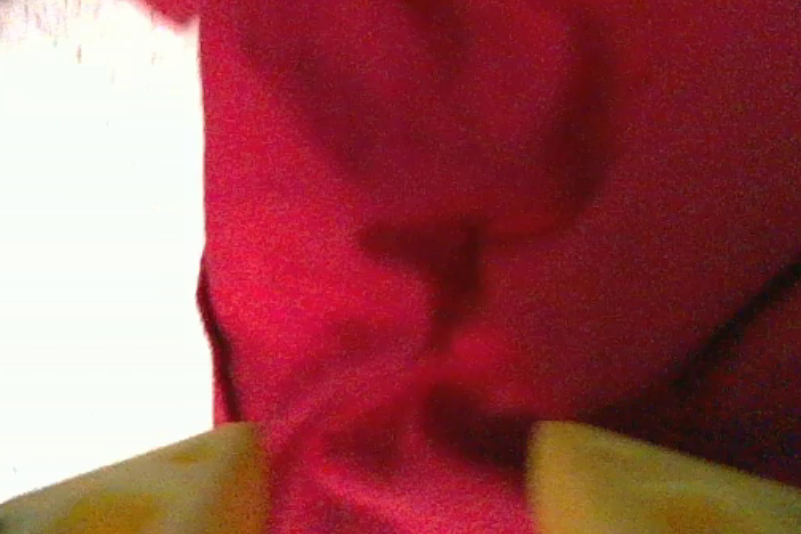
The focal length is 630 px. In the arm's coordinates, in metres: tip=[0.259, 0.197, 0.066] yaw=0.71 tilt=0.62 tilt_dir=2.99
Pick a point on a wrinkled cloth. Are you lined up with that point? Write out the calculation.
Wrinkled cloth: pixel (551, 96)
Going straight down, the gripper lands at: (474, 392)
Gap right in the image: about 0.015 m
Gap up in the image: about 0.059 m
Image right, in the arm's axes = (cos(yaw), sin(yaw)) = (cos(0.71), sin(0.71)) = (0.758, 0.652)
Image up, in the arm's axes = (-sin(yaw), cos(yaw)) = (-0.652, 0.758)
Move = gap right * image right + gap up * image up = 0.015 * (0.758, 0.652) + 0.059 * (-0.652, 0.758) = (-0.027, 0.055) m
New position = tip + move = (0.259, 0.197) + (-0.027, 0.055) = (0.232, 0.252) m
Length of the move = sqrt((-0.027)^2 + 0.055^2) = 0.061 m
Lined up (within 0.02 m)? 0.061 >= 0.02, so no
